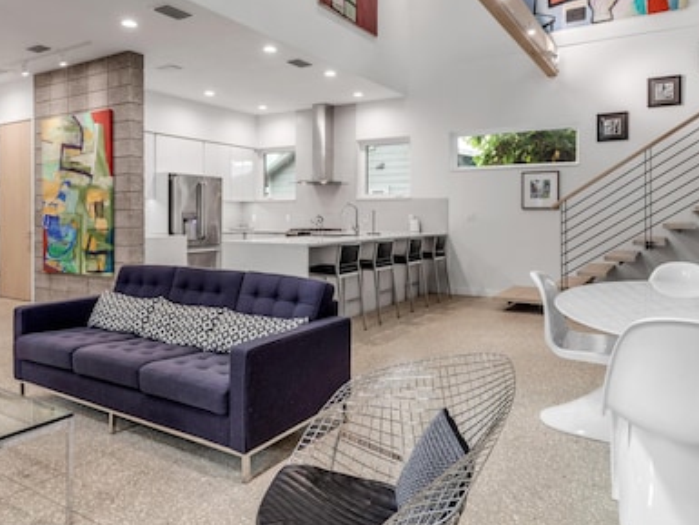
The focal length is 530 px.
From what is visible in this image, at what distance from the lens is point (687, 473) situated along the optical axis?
1.88 m

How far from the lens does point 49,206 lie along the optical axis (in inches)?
249

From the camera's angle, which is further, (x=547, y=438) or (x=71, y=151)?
(x=71, y=151)

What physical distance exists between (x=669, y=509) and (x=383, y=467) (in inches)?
44.5

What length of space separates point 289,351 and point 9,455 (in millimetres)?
1481

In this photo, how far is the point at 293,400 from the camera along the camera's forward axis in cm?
261

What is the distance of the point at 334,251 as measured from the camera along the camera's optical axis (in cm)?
534

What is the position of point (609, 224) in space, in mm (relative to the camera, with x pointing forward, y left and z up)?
(6523, -3253, 492)

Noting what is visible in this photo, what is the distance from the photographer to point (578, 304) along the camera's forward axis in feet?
8.38

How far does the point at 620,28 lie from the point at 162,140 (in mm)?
6198

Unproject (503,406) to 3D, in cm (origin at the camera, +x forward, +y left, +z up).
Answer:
(145, -42, -38)

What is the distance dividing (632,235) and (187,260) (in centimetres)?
562

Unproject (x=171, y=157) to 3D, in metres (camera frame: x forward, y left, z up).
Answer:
(7.47, 2.55, 1.53)

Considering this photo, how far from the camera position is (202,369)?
2610 mm

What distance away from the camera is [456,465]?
1.26 metres

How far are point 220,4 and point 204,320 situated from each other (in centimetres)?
298

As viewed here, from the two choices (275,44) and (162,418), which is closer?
(162,418)

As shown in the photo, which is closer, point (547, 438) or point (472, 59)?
point (547, 438)

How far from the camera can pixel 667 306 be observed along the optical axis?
246 centimetres

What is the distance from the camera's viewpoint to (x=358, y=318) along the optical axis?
19.3 ft

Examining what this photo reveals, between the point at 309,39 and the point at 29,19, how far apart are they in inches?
103

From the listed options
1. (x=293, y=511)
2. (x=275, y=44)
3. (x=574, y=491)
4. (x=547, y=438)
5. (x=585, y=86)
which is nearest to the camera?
(x=293, y=511)

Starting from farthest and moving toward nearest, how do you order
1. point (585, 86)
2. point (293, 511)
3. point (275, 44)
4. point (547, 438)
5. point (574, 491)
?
1. point (585, 86)
2. point (275, 44)
3. point (547, 438)
4. point (574, 491)
5. point (293, 511)
